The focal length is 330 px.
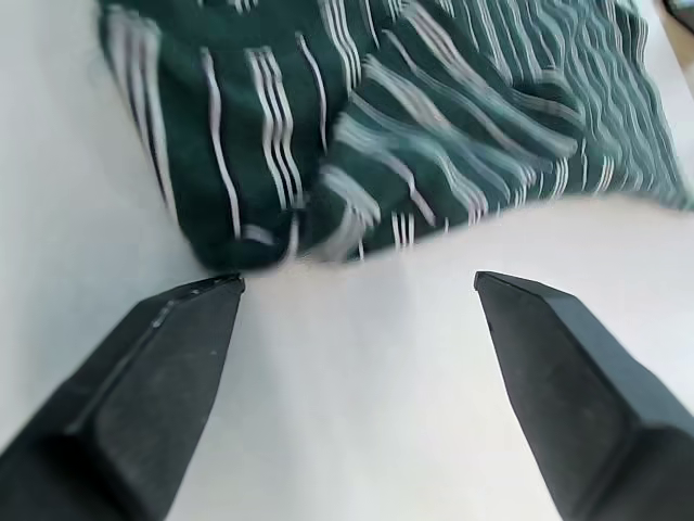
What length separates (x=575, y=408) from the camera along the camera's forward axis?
63mm

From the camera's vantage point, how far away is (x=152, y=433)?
62mm

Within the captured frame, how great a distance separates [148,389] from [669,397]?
0.090 m

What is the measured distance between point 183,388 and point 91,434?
2.2 cm

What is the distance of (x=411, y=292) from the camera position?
0.437 feet

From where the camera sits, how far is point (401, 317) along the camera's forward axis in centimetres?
12.9

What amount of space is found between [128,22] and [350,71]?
0.069 m

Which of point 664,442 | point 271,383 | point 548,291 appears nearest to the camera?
point 664,442

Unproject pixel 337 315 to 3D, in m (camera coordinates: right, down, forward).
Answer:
(-0.004, 0.014, 0.117)

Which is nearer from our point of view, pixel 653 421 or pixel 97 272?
pixel 653 421

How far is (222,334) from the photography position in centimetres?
8.3

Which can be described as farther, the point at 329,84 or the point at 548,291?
the point at 329,84

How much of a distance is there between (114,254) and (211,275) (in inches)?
0.98

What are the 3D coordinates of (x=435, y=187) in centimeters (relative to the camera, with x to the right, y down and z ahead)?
(3.1, -3.1, 11.8)

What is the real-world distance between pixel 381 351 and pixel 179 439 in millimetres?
72

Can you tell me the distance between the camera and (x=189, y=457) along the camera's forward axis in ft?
0.235

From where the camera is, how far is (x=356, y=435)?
0.112m

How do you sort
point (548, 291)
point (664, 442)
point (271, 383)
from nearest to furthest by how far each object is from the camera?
point (664, 442), point (548, 291), point (271, 383)

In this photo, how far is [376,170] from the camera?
0.353 feet

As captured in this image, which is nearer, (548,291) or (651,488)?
(651,488)

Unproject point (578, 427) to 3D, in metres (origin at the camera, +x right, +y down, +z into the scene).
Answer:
(0.043, 0.029, 0.063)

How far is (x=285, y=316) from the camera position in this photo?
108 mm
